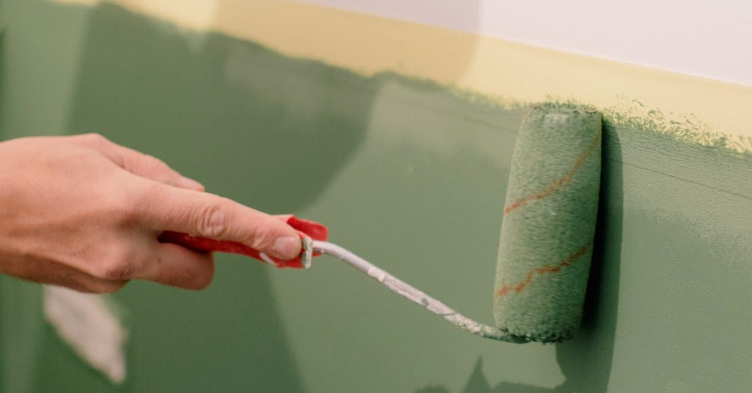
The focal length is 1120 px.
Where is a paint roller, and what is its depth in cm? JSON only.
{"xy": [523, 239], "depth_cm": 49.1}
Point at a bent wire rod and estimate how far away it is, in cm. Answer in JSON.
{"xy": [407, 291], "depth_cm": 51.4}
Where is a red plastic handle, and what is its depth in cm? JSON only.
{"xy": [244, 249], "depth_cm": 53.3}
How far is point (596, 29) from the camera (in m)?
0.49
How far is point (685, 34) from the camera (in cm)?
46.5
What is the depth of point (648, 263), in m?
0.48
